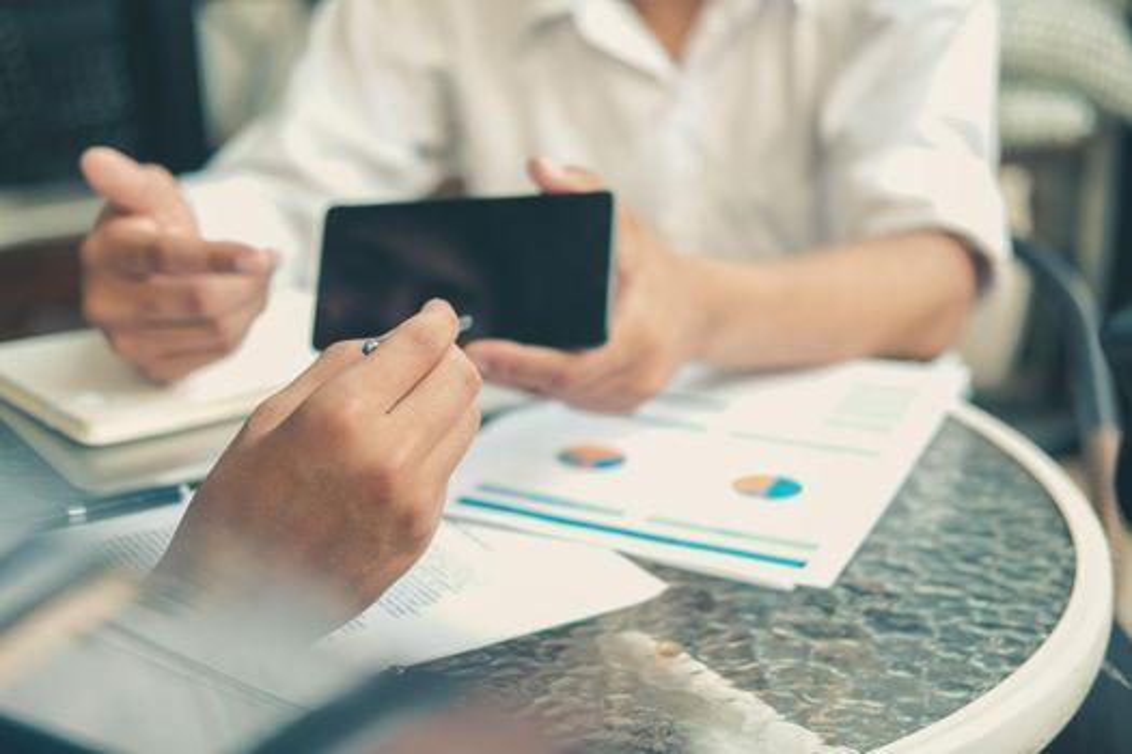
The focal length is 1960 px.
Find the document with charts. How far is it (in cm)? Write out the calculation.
Pixel: (716, 470)
Opposite edges: (449, 500), (932, 436)
Span in pixels = sqrt((932 - 449)^2 + (500 - 436)^2) = 487 px
True span ≈ 24.6 cm
Depth = focal length * true span / span in pixels = 1960 * 24.6 / 487 = 99.0 cm
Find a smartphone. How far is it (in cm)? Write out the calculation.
Pixel: (471, 268)
Opposite edges: (320, 270), (611, 266)
Span in pixels = sqrt((611 - 320)^2 + (270 - 266)^2) = 291 px
True span ≈ 14.7 cm
Depth = focal length * true span / span in pixels = 1960 * 14.7 / 291 = 99.0 cm
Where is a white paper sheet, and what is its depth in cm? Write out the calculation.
Pixel: (445, 589)
Opposite edges: (78, 533), (652, 597)
Span in pixels = sqrt((652 - 78)^2 + (597 - 533)^2) = 578 px
True span ≈ 25.7 cm
Depth = focal length * true span / span in pixels = 1960 * 25.7 / 578 = 87.1 cm
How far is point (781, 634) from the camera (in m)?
0.856
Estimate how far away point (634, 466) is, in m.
0.990
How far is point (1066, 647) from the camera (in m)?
0.850
